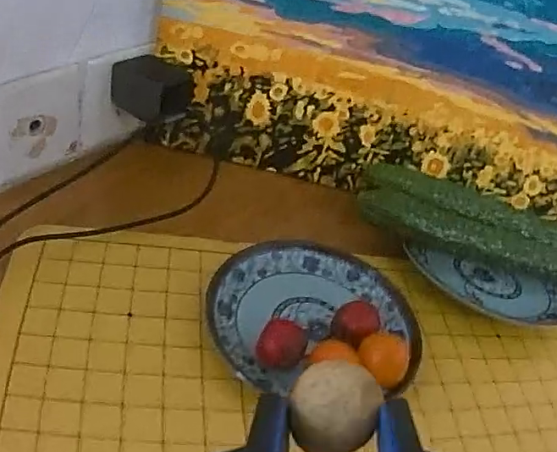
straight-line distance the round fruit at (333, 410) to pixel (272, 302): 9.6 inches
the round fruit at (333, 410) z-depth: 4.3 inches
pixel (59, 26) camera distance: 13.9 inches
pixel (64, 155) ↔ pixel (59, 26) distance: 4.6 inches
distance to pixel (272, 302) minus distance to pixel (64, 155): -2.8 inches
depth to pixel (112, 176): 17.2 inches
